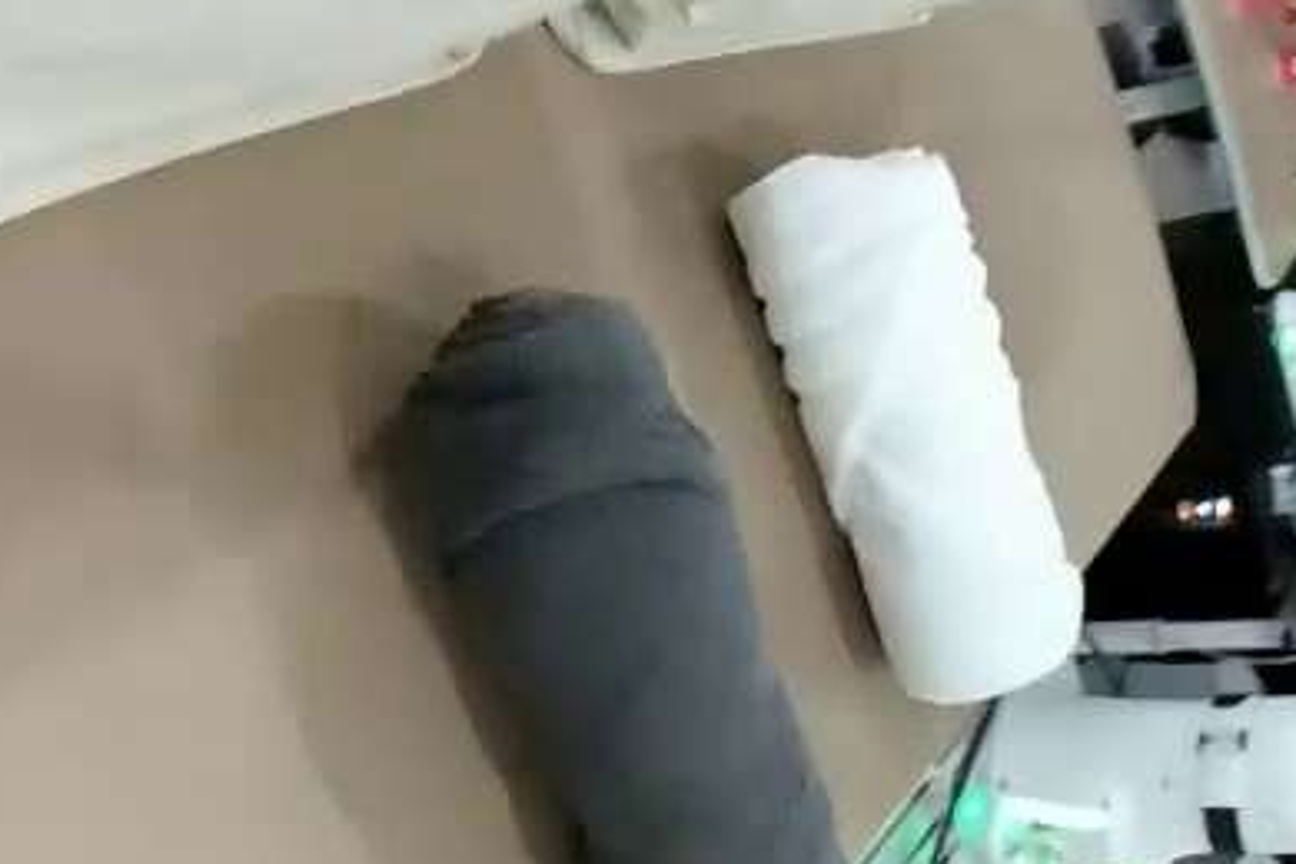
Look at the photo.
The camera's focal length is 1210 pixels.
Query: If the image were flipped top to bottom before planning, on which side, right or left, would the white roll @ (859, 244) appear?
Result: right
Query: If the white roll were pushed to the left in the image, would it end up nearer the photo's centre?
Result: yes
